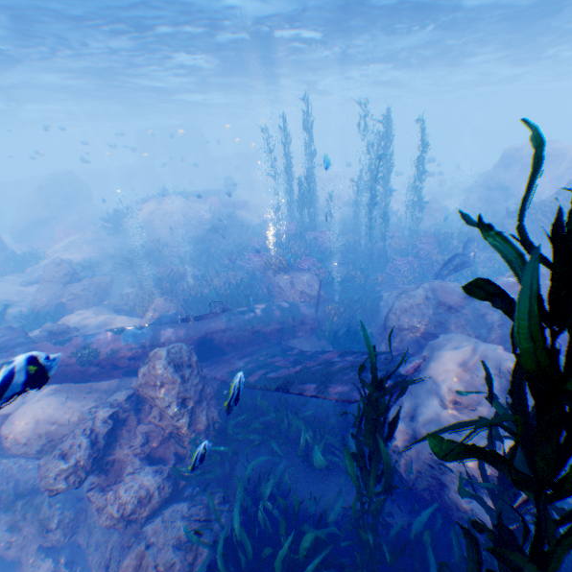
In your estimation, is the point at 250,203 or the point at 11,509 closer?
the point at 11,509

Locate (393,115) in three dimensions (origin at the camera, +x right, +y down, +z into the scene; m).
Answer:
(26.84, -42.31, 75.33)

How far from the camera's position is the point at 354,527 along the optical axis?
3.68 meters

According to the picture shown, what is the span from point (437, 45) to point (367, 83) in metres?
13.3

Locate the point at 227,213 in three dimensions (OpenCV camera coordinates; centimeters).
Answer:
(-401, -504, 2133)

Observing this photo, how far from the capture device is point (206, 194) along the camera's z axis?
30.0 metres

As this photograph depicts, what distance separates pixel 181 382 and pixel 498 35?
30338mm

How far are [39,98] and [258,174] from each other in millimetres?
23695

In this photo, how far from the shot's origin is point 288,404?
7.56 metres

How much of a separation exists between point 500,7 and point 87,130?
65862 mm

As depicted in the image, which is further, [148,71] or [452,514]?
[148,71]

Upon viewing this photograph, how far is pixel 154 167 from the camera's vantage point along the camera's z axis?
44.7 m

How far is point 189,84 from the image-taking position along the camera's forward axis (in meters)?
29.4

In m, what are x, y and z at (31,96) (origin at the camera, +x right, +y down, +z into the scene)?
(-24.16, -18.02, 29.38)

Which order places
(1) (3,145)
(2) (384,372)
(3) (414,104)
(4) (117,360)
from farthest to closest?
(1) (3,145) > (3) (414,104) > (4) (117,360) > (2) (384,372)

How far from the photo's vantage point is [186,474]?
6.44 meters

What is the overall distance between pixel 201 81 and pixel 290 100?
1752cm

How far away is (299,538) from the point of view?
4.96m

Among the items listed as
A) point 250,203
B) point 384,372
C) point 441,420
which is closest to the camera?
point 384,372

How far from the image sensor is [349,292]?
1480 cm

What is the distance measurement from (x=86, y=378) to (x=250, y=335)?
4489mm

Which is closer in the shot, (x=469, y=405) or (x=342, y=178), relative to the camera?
(x=469, y=405)

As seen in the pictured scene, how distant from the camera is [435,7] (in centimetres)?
1628
